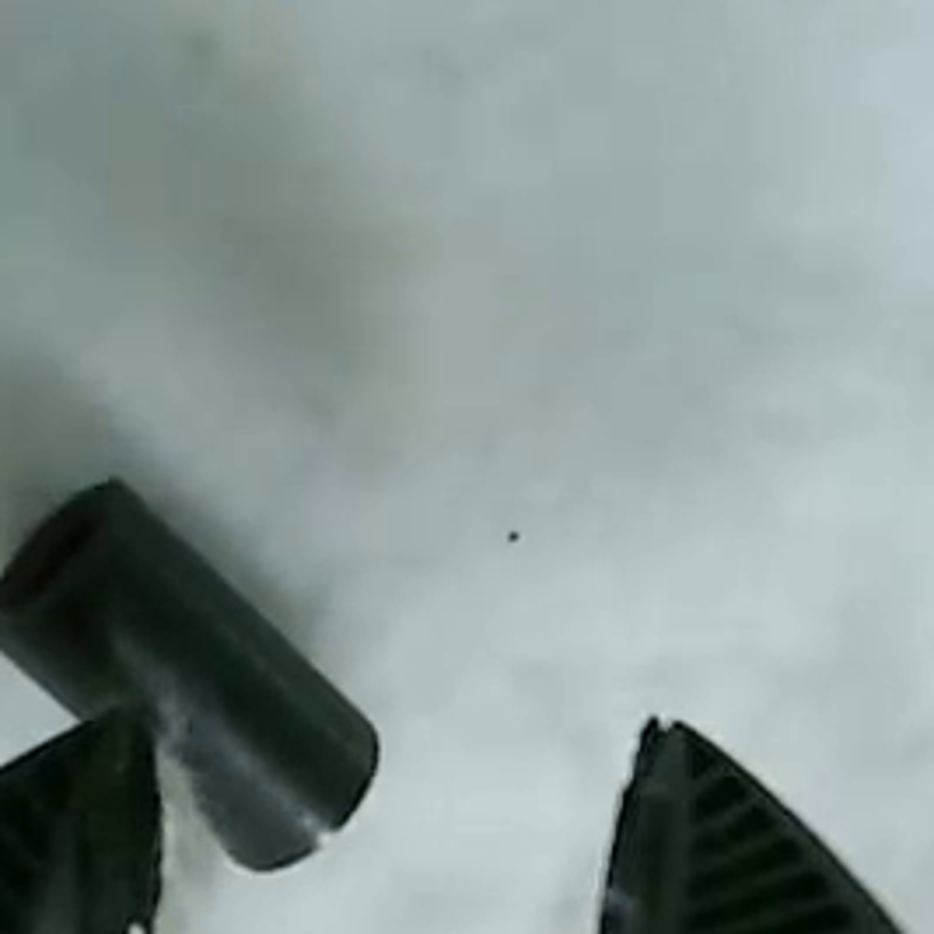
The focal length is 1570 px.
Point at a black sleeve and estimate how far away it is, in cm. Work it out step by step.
Location: (169, 676)
Edge pixels: (29, 536), (340, 828)
Apparent size = sqrt((340 - 29)**2 + (828 - 536)**2) = 427 px
Actual size ~ 3.7 cm
Distance from the camera = focal length * actual size / apparent size = 1570 * 3.7 / 427 = 13.6 cm
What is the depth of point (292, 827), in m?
0.135
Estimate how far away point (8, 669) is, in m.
0.139
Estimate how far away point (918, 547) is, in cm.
16.8
